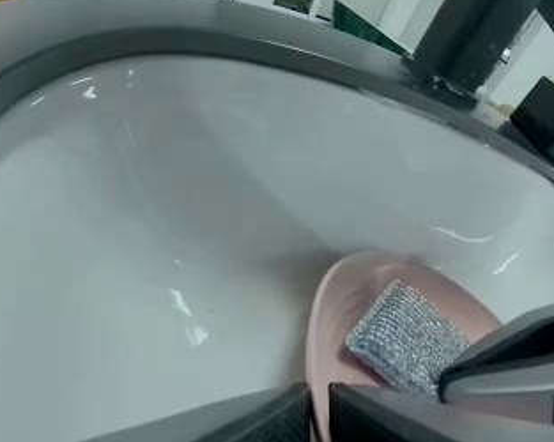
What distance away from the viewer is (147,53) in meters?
0.097

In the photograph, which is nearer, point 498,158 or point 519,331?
point 519,331

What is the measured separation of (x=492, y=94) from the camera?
8.906 ft

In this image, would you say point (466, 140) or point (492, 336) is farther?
point (466, 140)

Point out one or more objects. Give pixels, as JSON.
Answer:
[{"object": "plate", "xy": [346, 306]}, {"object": "sink", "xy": [100, 250]}]

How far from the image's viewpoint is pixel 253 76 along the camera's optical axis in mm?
115

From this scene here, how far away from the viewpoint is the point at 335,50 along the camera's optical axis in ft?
0.420

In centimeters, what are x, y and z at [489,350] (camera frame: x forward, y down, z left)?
(10.4, 6.7, -11.2)

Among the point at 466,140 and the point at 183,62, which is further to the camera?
the point at 466,140

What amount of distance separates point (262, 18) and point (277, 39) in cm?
4.2

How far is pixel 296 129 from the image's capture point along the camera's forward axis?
13.5 centimetres

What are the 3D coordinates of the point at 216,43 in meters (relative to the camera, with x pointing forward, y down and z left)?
(0.103, -0.074, 0.026)

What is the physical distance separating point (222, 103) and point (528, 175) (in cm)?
25.6

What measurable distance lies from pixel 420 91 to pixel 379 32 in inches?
86.96

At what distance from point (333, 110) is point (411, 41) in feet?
10.272

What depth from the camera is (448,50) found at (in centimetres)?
14.1

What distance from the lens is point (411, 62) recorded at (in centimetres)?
16.5

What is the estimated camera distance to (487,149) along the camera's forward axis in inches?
6.37
